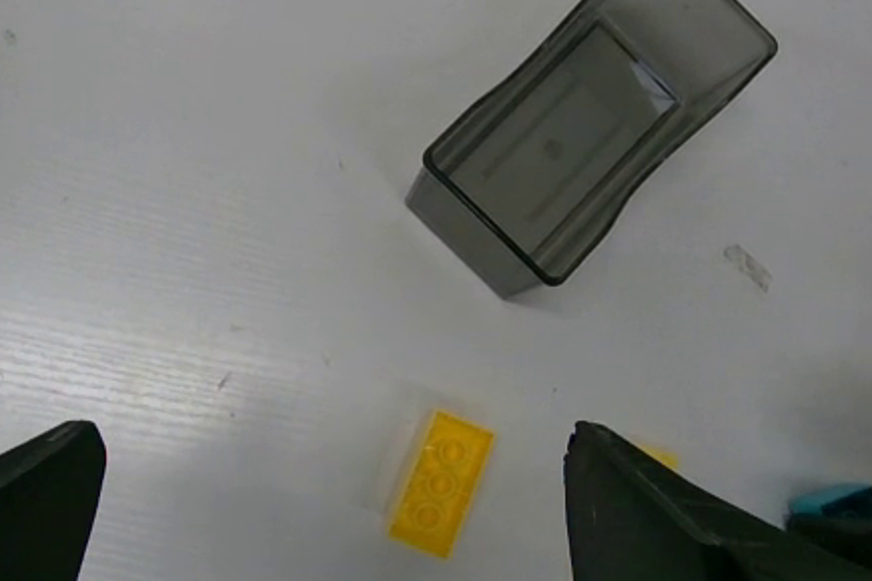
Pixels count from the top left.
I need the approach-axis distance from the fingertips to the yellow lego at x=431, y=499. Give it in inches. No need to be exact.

around 4 in

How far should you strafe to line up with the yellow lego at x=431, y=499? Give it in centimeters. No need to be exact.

5 cm right

